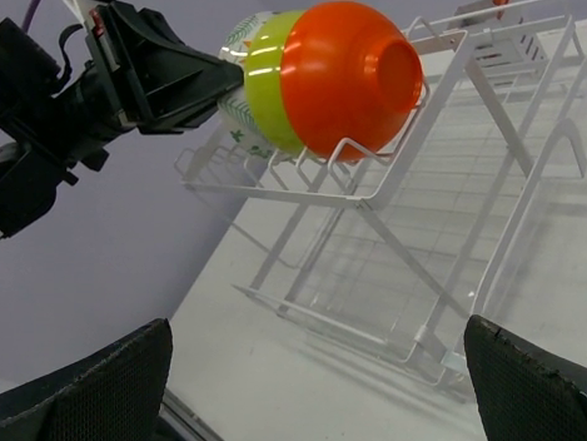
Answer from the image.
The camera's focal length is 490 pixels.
**how about the spot at (147,132), is it farther than 0.7 m from the camera
Reply YES or NO.**
NO.

**Is the spot at (536,372) further back in the scene than the spot at (522,152)? Reply YES or NO.**
NO.

**In this picture, how far from the camera is the spot at (309,85)? I need it in m.**
It's about 0.323 m away.

**i need the depth for the spot at (404,292)
I need it in m.**
It's about 0.573 m away.

**What's the z-distance of the spot at (403,389) from the camera? I need it in m.**
I'd say 0.499 m.

